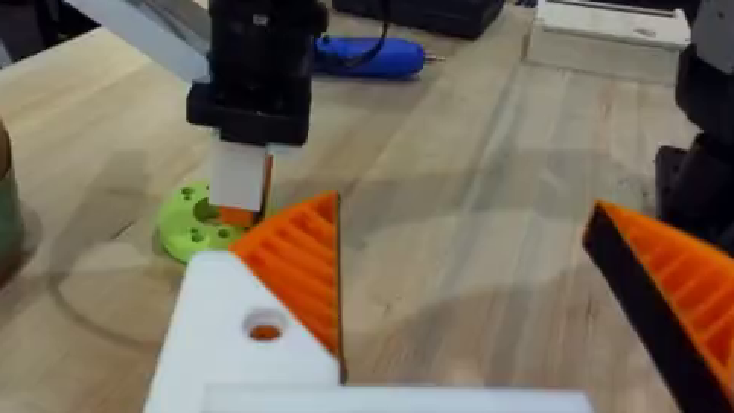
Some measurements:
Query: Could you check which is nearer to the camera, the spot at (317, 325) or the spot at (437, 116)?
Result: the spot at (317, 325)
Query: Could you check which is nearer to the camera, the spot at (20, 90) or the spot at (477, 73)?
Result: the spot at (20, 90)
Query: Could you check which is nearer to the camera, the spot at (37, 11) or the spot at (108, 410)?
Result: the spot at (108, 410)
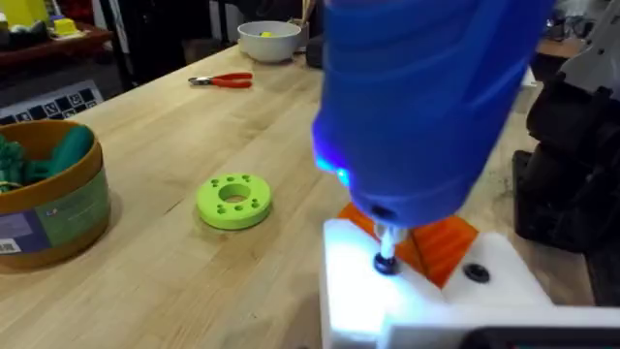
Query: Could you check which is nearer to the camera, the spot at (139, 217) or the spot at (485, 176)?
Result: the spot at (139, 217)
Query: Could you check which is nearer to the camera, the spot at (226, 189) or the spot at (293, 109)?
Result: the spot at (226, 189)
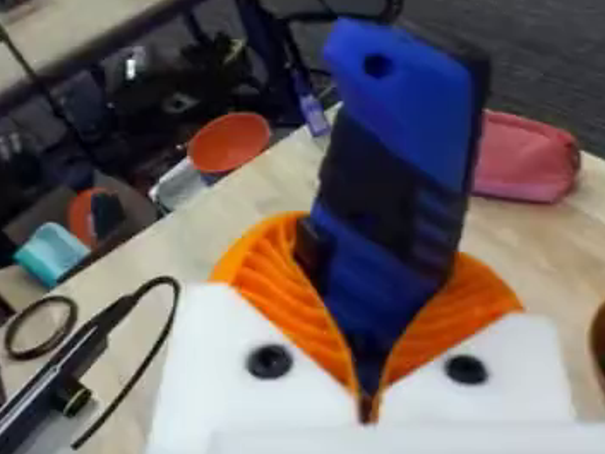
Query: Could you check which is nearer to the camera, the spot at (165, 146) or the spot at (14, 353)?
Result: the spot at (14, 353)
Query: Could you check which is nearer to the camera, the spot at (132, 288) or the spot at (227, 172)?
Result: the spot at (132, 288)
